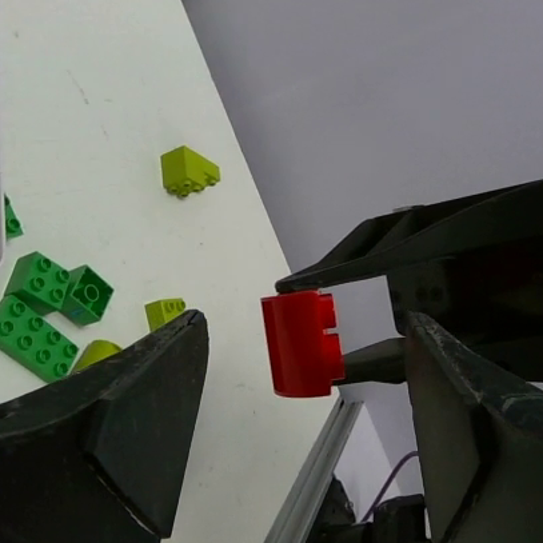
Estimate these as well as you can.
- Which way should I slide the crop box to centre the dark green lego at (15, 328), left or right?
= left
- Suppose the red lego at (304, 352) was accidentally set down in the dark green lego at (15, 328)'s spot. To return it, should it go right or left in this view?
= right
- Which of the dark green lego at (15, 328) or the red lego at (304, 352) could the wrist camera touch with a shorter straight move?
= the red lego
